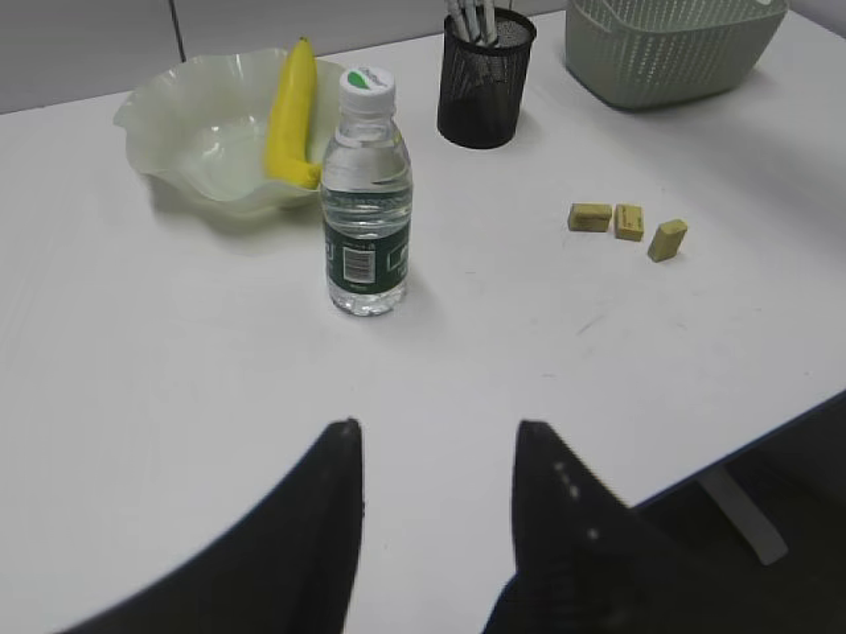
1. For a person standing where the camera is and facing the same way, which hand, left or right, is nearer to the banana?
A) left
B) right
A) left
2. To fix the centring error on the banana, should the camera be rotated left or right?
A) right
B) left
B) left
